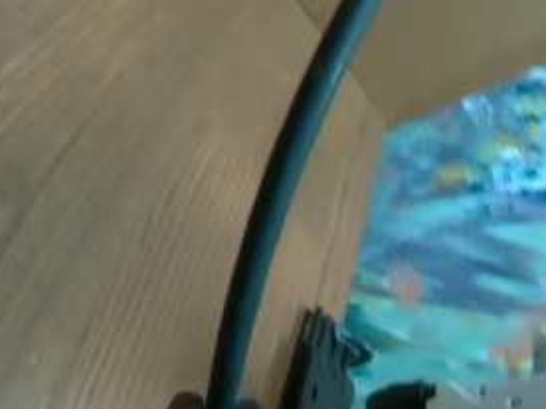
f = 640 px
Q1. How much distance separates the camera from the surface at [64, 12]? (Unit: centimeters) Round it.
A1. I'd estimate 53 cm.

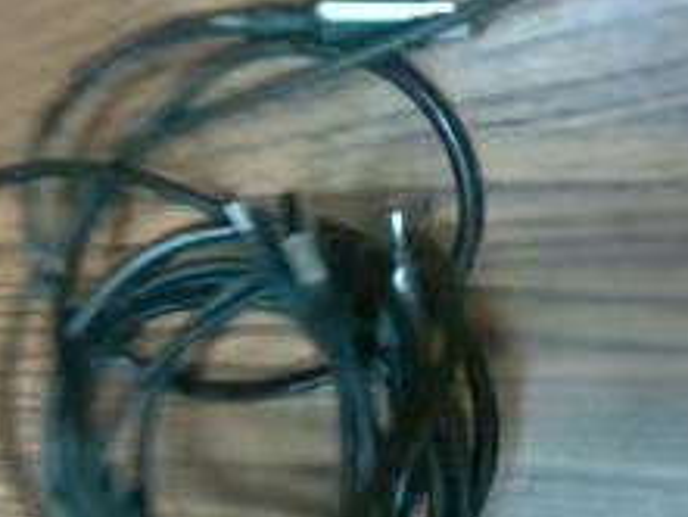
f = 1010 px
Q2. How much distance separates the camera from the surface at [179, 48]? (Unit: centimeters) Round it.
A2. I'd estimate 24 cm.

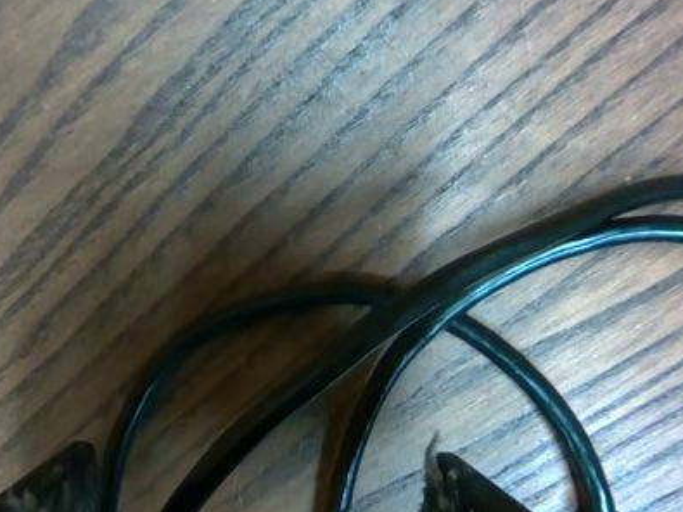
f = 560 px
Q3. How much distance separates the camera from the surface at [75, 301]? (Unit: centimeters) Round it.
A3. I'd estimate 11 cm.

